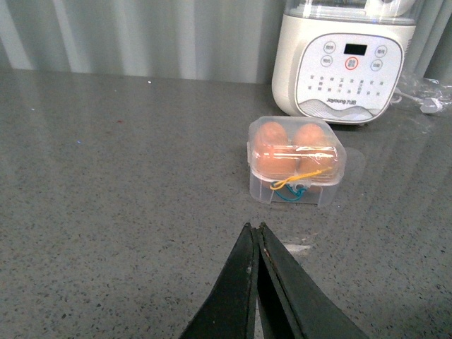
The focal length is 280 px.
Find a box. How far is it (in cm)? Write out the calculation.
Position in the image: (297, 155)
Endpoints: (248, 158), (345, 162)
Span in the image = sqrt((345 - 248)^2 + (162 - 158)^2) = 97 px
True span: about 10.0 cm
Depth = focal length * true span / span in the image = 280 * 10.0 / 97 = 28.9 cm
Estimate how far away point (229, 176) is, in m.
0.348
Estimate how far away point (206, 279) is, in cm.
22.4
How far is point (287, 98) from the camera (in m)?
0.480
